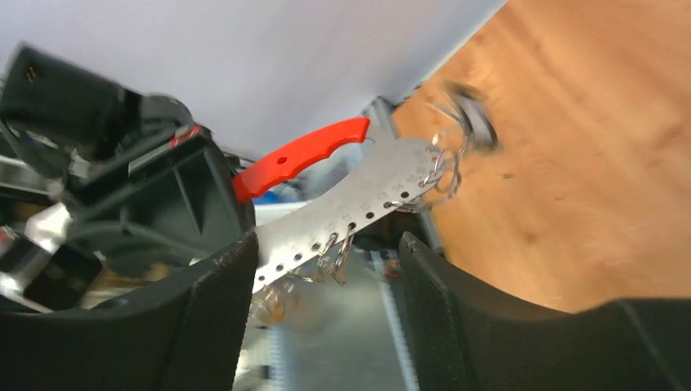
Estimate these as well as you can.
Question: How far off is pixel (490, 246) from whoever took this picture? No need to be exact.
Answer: It's about 0.47 m away.

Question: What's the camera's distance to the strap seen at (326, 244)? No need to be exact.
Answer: The strap seen at (326, 244) sits about 0.17 m away.

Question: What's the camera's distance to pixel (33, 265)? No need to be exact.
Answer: Roughly 0.21 m.

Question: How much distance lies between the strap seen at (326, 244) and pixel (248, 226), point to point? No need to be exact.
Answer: approx 0.05 m

